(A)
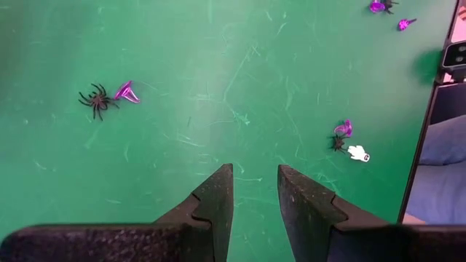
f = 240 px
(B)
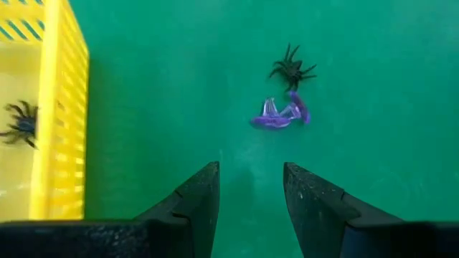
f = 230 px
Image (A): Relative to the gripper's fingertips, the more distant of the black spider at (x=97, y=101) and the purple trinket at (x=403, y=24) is the purple trinket.
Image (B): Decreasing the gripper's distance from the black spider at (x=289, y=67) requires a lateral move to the right.
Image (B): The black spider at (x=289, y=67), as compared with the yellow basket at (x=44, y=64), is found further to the right in the image.
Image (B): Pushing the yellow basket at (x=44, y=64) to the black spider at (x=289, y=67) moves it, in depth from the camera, farther
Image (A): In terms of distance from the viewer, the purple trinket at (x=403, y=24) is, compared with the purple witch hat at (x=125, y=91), farther.
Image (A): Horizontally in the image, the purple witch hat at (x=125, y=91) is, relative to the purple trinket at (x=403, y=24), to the left.
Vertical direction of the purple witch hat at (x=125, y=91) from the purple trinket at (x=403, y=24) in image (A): down
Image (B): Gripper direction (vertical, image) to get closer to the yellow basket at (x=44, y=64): up.
